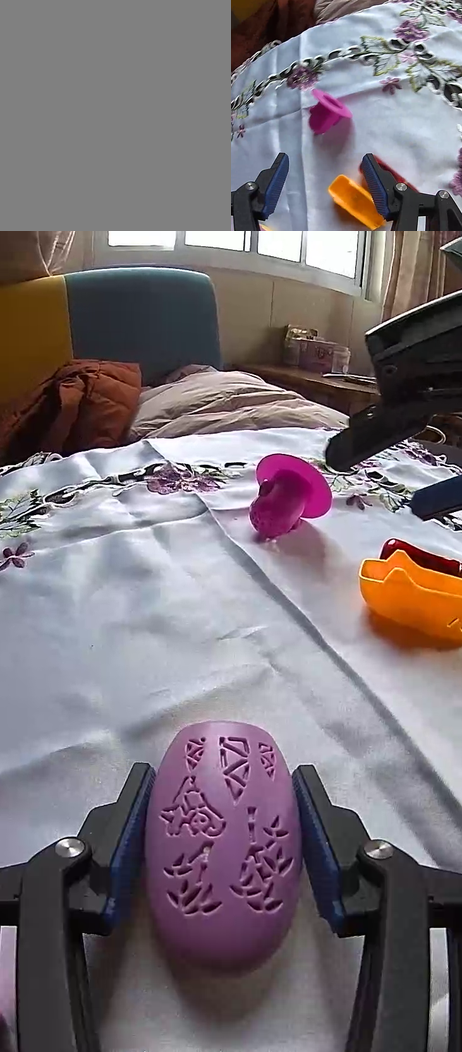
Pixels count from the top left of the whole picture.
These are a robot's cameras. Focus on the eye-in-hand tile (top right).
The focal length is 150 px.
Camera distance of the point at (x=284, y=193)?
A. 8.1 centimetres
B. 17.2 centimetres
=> B
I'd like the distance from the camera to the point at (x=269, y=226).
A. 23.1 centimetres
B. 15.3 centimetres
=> B
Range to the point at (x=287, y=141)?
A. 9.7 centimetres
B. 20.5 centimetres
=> B
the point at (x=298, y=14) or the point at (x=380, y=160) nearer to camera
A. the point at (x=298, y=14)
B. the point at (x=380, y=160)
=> B
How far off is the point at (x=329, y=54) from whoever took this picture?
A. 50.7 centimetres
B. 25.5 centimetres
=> B
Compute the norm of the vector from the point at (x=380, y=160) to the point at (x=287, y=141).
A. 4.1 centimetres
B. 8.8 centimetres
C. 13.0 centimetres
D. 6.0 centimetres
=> C
